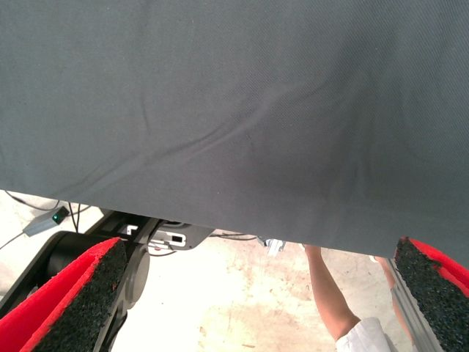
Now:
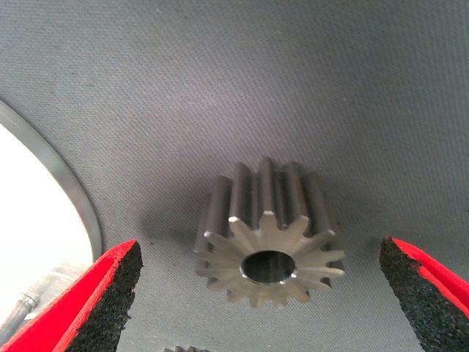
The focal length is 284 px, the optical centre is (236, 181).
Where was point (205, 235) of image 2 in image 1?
out of view
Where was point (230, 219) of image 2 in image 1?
out of view
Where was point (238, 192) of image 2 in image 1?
out of view
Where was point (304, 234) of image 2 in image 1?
out of view
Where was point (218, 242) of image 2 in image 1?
out of view
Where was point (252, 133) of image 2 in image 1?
out of view
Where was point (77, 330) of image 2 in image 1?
on the gripper
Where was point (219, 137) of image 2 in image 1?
out of view
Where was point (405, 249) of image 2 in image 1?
on the gripper
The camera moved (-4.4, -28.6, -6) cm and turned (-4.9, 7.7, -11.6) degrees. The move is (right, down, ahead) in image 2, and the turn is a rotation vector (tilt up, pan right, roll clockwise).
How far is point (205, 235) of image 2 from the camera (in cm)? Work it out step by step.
Match in image 1: out of view, so can't triangulate
Depth by eye ≈ 7.6 cm
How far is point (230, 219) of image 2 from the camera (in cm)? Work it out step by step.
Match in image 1: out of view, so can't triangulate
Depth by eye ≈ 7.3 cm
